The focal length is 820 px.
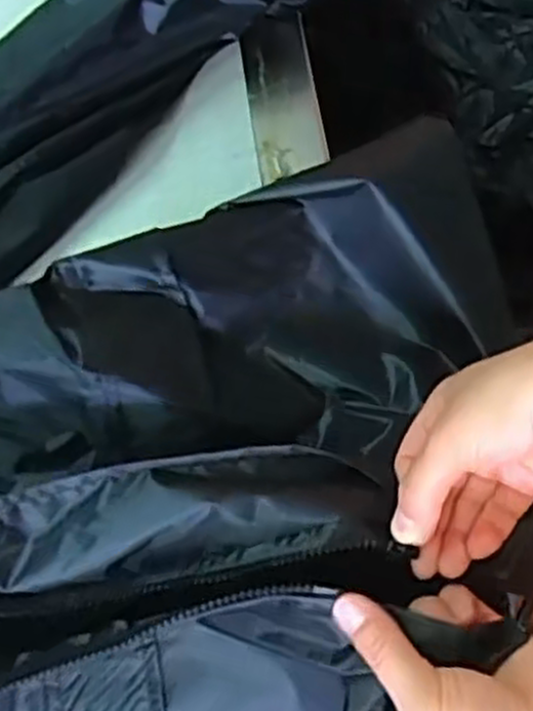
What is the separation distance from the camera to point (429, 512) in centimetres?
35.5

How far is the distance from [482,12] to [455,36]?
4.5cm

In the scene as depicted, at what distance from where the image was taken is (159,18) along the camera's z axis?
0.569 m

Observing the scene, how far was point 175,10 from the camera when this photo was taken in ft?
1.867

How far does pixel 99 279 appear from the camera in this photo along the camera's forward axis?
1.496ft

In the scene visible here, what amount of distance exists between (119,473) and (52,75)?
29.6 centimetres

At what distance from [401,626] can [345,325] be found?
0.613ft

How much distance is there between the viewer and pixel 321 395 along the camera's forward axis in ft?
1.550

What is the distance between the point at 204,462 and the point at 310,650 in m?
0.101

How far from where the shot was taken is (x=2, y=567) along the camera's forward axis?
1.337 ft

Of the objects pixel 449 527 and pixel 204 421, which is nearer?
pixel 449 527

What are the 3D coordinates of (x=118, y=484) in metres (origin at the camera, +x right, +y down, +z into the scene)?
(-0.070, 0.061, 0.412)

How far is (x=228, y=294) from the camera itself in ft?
1.543

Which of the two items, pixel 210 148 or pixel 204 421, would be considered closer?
pixel 204 421

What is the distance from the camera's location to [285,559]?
381mm

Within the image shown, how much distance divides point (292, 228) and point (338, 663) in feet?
0.769

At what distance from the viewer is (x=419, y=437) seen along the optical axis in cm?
38.4

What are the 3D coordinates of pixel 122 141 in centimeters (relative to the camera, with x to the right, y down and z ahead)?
(-10.1, -15.4, 58.7)

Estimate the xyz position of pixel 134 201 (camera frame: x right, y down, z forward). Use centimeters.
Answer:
(-9.0, -10.9, 57.7)

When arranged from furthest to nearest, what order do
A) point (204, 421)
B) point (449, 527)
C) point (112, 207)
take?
1. point (112, 207)
2. point (204, 421)
3. point (449, 527)

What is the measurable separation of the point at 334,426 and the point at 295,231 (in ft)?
0.376

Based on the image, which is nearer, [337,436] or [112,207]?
[337,436]

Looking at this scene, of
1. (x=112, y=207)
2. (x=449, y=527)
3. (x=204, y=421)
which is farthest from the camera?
(x=112, y=207)
